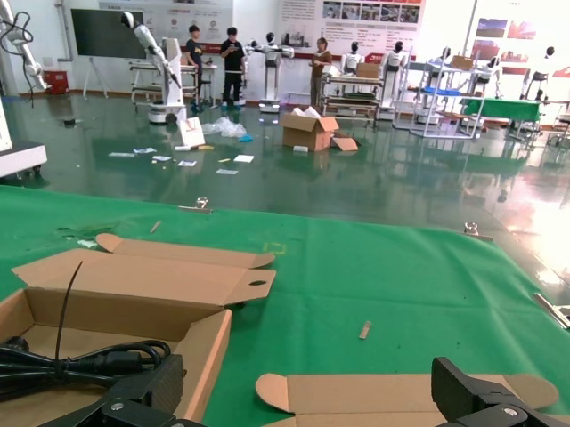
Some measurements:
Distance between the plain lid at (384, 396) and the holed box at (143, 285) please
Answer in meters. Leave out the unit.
0.31
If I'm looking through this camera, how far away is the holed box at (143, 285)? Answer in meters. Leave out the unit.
0.44
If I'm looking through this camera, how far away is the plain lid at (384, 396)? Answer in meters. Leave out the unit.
0.36
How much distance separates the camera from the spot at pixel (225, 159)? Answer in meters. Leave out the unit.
3.66
